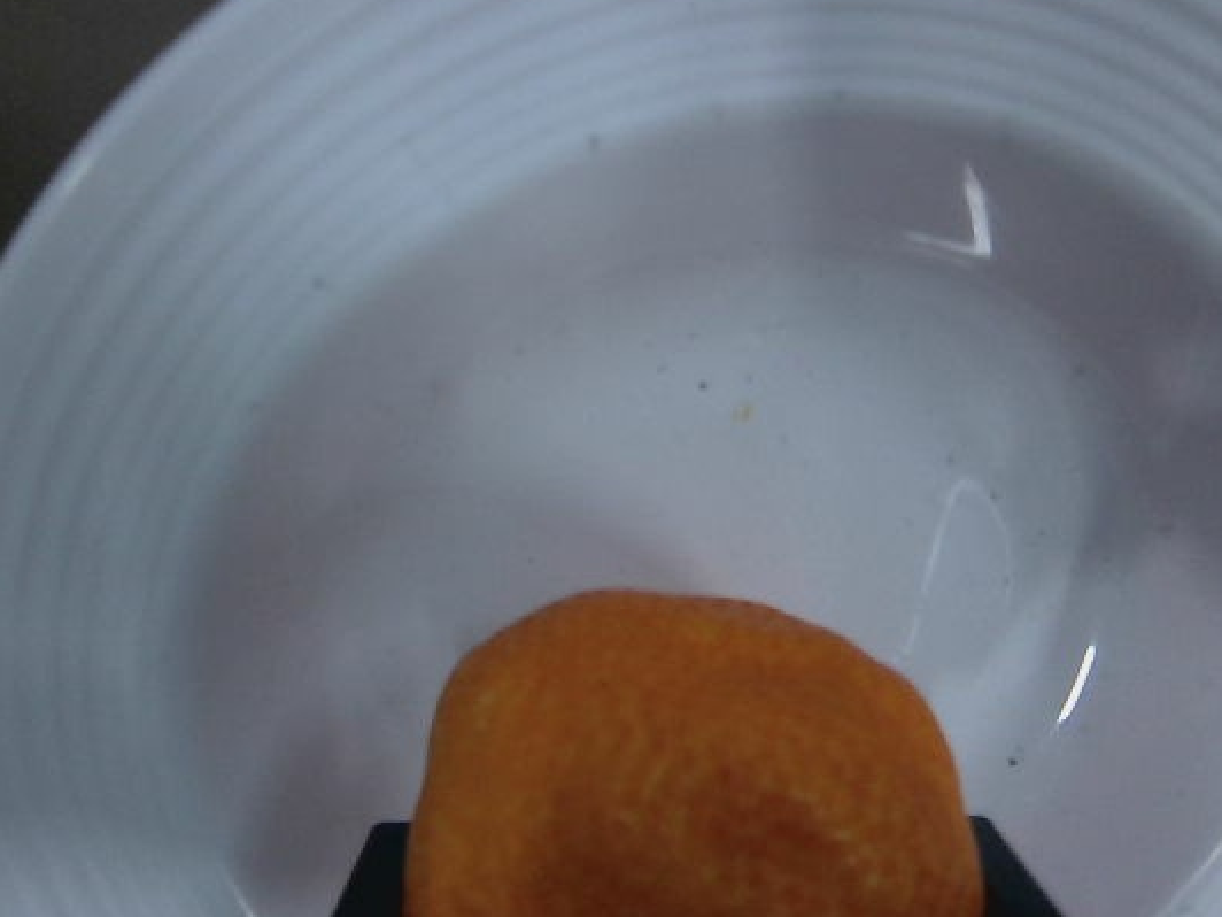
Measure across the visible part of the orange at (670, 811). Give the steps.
Physical size: about 6.9 cm
Opposite edges: (416, 811), (963, 811)
Size in pixels = 963 - 416 = 547 px
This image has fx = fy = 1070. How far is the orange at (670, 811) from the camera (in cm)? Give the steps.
Distance from the camera = focal length * physical size / size in pixels = 1070 * 6.9 / 547 = 13.5 cm
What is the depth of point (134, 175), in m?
0.111
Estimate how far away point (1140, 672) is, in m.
0.177
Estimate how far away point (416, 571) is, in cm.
15.9
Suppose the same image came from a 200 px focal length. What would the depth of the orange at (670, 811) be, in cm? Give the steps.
Distance from the camera = focal length * physical size / size in pixels = 200 * 6.9 / 547 = 2.5 cm
